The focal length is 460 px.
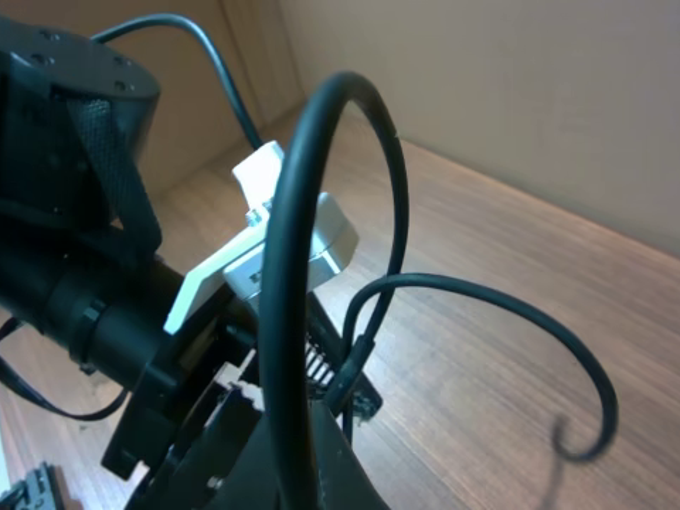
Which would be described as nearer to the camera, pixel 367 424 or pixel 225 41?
pixel 367 424

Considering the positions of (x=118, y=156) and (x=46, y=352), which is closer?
(x=118, y=156)

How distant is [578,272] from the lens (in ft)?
1.935

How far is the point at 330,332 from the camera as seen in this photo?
242mm

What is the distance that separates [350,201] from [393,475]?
430 millimetres

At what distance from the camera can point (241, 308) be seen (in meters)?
0.194

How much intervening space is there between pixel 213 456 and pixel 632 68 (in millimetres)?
542

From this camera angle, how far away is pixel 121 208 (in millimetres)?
178

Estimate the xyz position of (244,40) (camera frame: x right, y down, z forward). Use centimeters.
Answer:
(-18.6, -41.6, 87.2)

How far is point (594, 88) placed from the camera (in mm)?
533

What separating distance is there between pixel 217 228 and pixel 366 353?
1.972 feet

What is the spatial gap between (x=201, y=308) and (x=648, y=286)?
0.560 m

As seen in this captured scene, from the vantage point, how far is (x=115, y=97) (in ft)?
0.518

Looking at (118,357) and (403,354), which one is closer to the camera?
(118,357)

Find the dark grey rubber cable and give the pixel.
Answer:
[293, 285]

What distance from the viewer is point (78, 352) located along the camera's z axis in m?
0.181

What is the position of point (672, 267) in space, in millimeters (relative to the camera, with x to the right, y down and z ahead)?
(386, 14, 569)

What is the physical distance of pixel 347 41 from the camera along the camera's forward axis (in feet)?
2.640
